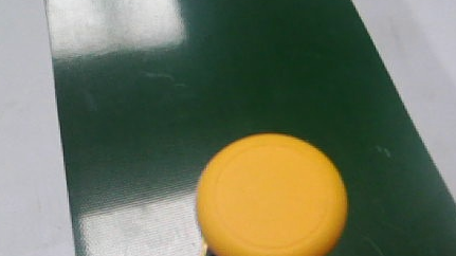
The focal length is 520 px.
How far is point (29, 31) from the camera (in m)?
0.326
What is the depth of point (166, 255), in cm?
18.8
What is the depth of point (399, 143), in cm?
21.9
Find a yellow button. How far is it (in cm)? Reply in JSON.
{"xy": [270, 194], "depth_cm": 12.3}
